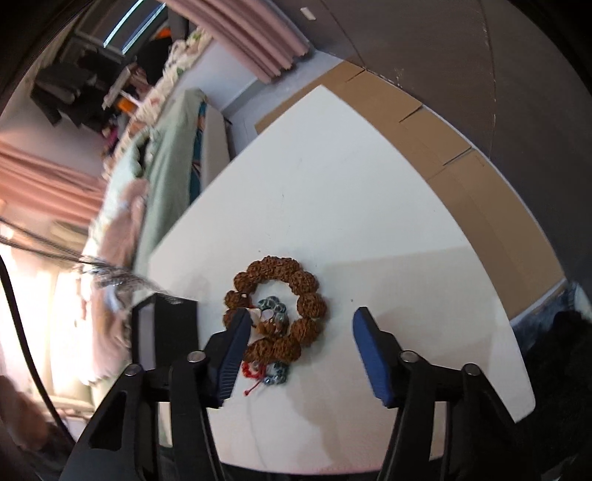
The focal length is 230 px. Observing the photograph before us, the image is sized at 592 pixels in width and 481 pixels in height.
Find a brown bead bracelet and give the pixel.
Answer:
(311, 306)

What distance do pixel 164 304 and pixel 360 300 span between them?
20.1 centimetres

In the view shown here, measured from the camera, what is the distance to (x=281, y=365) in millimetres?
154

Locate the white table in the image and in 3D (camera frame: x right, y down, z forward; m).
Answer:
(333,192), at (0.027, -0.048, 0.170)

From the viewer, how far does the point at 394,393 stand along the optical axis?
2.40 inches

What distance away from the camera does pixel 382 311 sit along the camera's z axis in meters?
0.126

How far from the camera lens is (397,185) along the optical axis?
5.44 inches

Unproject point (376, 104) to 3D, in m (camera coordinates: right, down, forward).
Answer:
(0.302, -0.587, 0.705)

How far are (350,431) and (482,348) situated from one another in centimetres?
9.3

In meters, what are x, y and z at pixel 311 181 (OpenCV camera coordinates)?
(0.011, -0.064, 0.188)

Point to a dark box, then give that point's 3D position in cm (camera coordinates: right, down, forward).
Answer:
(163, 326), at (-14.3, 7.5, 20.3)

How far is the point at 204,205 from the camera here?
29.8cm

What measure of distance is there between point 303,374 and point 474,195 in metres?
0.595

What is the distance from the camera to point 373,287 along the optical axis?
0.133 meters

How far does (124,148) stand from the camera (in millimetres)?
1273

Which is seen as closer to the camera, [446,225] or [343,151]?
[446,225]

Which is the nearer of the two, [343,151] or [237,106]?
[343,151]

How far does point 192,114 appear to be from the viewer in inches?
36.22

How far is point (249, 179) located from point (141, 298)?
35.9 centimetres

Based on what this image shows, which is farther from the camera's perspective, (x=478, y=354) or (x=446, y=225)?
(x=446, y=225)
